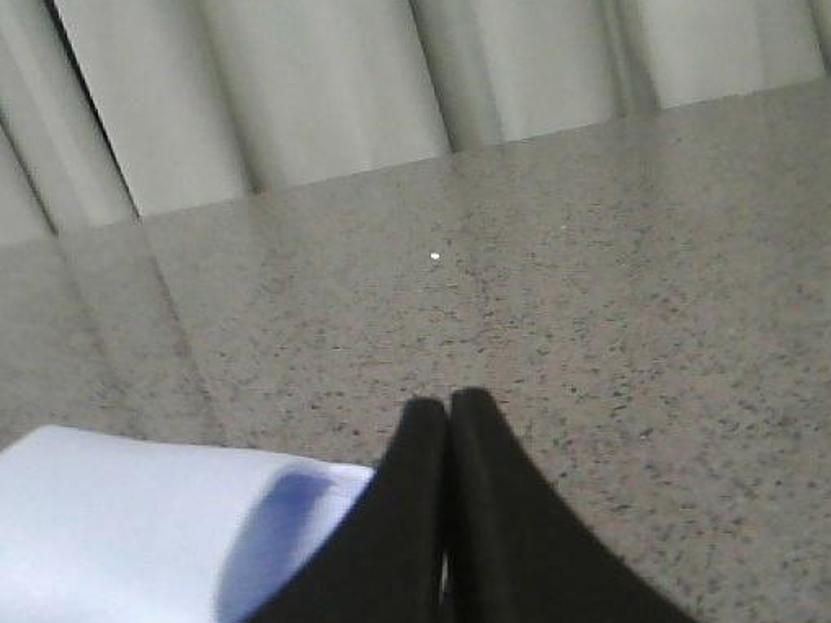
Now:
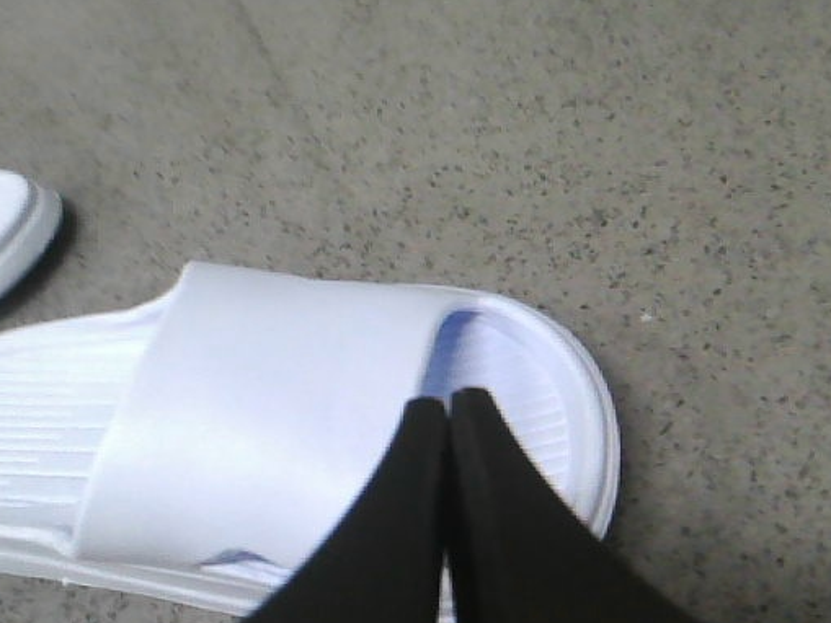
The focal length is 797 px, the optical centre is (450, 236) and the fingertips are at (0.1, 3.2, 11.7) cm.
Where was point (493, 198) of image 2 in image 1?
[368, 414]
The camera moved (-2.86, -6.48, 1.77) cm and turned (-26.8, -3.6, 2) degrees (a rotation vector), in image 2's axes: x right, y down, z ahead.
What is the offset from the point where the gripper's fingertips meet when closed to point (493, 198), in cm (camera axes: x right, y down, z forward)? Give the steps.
Match in image 1: (368, 414)
Lens distortion: small
With the camera's turn undone = (368, 414) rotated by (26.8, 3.6, -2) degrees = (419, 36)
Shift in y = 36 - 198 = -162 px
Pixels from centre = 36 - 236 = -200 px
Depth = (focal length × move down - pixels from centre × move ahead) / shift = (797 × (-6.48) - (-200) × 1.77) / (-162) = (-5164.56 - (-354)) / (-162) = -4810.56 / (-162) = 29.7 cm
Right of the camera = (x - centre x) × depth / focal length = (493 - 450) × 29.7 / 797 = 1.6 cm
Down from the camera = (y - centre y) × depth / focal length = (198 - 236) × 29.7 / 797 = -1.4 cm
From the fingertips = (right, down, depth) - fingertips = (1.6, -1.4, 29.7) - (0.1, 3.2, 11.7) = (1.5, -4.6, 18.0) cm
Would the fingertips close on that exact spot? no
